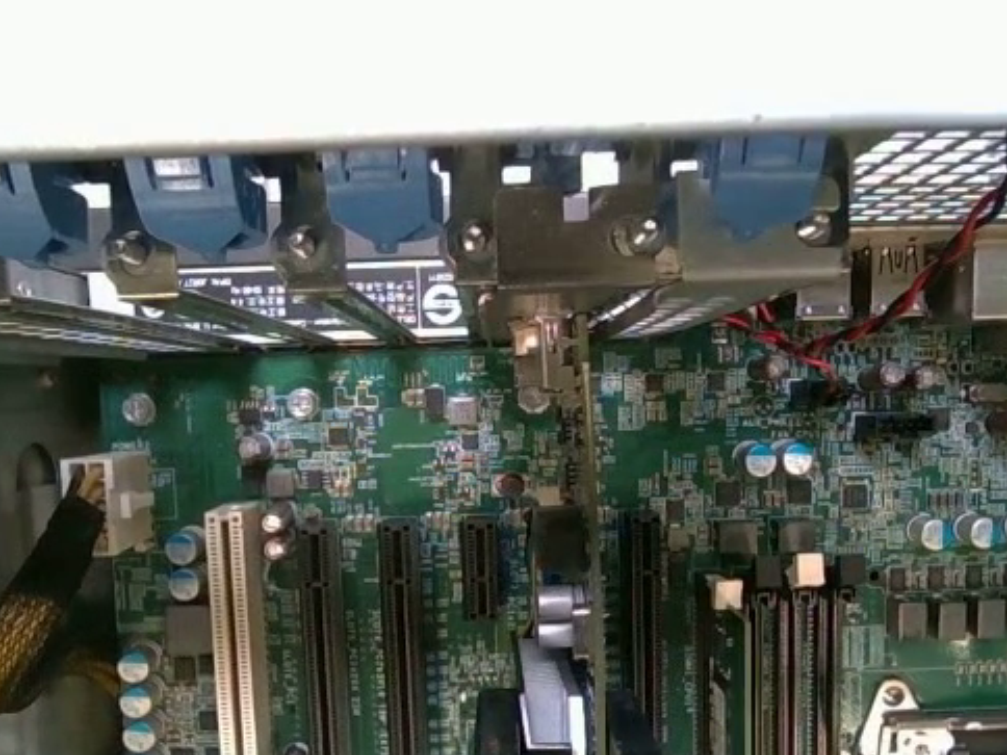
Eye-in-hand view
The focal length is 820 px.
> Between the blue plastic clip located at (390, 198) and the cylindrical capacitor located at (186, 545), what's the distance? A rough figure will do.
15 centimetres
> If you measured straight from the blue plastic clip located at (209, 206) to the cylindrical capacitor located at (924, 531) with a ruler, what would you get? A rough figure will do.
19 centimetres
